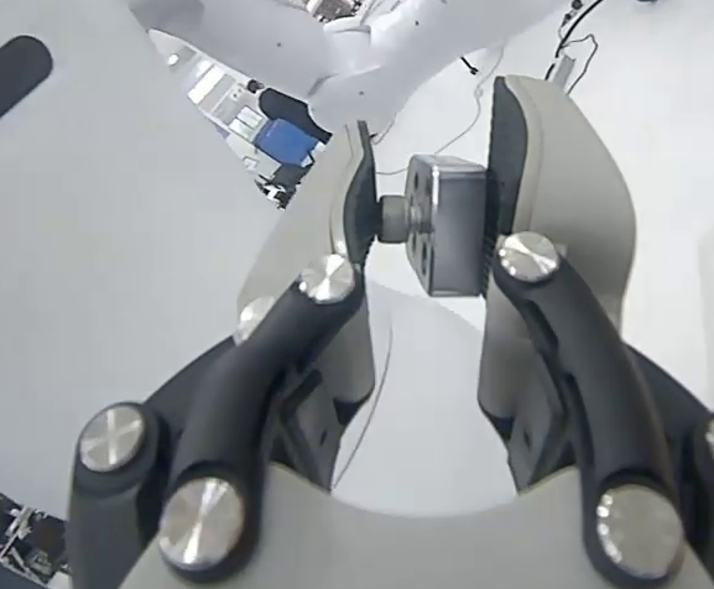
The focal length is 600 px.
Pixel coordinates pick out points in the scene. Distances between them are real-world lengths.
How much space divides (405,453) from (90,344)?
0.654 feet

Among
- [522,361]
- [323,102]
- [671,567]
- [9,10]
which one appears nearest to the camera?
[671,567]

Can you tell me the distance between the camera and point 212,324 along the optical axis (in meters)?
0.348

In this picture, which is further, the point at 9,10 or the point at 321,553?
the point at 9,10

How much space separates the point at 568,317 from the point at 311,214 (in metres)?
0.048

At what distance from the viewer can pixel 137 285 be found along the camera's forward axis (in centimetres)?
32.4

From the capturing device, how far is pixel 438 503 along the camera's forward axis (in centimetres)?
40.9

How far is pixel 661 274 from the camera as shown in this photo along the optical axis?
4.948 feet

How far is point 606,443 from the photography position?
0.069m

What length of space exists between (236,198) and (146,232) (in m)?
0.068

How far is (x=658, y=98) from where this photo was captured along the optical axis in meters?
1.834

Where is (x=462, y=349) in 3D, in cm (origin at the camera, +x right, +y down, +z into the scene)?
(8.2, 3.9, 45.3)

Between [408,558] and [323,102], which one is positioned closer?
[408,558]

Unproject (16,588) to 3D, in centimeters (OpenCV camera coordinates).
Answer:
(-203.8, 175.6, 421.4)

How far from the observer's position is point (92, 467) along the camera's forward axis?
79 millimetres

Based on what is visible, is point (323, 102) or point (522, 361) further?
point (323, 102)

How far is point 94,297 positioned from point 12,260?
0.043 m

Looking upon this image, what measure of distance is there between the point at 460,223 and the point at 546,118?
26 mm

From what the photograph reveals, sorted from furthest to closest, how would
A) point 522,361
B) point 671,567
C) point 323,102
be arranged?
1. point 323,102
2. point 522,361
3. point 671,567

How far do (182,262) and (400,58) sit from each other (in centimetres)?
33.1

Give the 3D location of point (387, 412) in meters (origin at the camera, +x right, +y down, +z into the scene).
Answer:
(0.025, 0.071, 0.403)

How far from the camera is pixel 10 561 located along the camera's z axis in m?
4.322

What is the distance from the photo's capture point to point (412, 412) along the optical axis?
41.2cm
